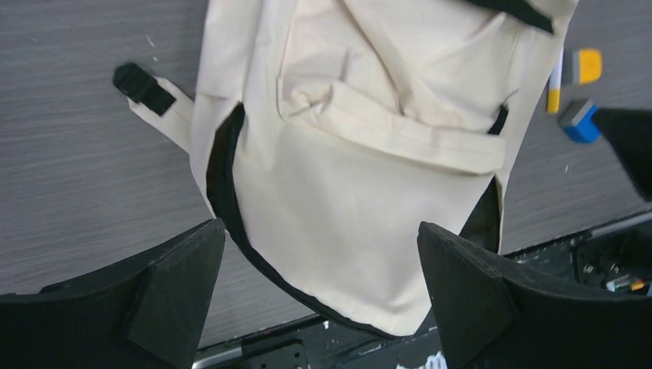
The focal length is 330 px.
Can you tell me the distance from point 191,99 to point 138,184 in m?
0.10

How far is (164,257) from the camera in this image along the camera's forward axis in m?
0.10

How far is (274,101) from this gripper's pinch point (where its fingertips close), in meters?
0.17

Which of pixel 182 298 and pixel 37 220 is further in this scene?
pixel 37 220

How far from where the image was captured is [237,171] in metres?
0.28

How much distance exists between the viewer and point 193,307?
0.11 meters

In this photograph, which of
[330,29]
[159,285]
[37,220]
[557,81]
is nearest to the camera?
[159,285]

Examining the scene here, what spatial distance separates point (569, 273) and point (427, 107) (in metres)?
0.38

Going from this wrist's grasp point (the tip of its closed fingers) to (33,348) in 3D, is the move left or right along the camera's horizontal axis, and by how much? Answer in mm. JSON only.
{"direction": "left", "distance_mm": 46}

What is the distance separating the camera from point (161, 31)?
33.5 cm

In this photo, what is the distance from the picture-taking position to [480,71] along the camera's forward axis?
0.33 metres

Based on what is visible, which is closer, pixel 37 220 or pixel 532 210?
pixel 37 220

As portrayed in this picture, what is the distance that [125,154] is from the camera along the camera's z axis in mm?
337

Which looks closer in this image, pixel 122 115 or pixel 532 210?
pixel 122 115

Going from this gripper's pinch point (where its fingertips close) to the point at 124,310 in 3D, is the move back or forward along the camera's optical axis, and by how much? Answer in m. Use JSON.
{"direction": "back", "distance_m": 0.074}

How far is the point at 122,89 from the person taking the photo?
32.4 centimetres

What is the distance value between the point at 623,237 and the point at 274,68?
564 mm

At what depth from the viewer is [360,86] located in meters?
0.30

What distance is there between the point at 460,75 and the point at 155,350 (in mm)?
330

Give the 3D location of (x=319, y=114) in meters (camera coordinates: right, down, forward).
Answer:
(-0.006, -0.061, 0.286)

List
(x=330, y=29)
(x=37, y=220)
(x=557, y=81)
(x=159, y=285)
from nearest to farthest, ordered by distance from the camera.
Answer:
(x=159, y=285) → (x=330, y=29) → (x=37, y=220) → (x=557, y=81)

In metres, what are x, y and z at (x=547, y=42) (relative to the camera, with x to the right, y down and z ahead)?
(0.219, -0.142, 0.326)

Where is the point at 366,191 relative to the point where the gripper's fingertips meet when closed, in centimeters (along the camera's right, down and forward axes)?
(3.8, -1.3, 13.8)

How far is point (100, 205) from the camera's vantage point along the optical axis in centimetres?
33.6

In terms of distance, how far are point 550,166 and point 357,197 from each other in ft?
1.13

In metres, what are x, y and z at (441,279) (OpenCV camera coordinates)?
(0.042, 0.034, 0.119)

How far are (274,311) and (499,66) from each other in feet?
1.19
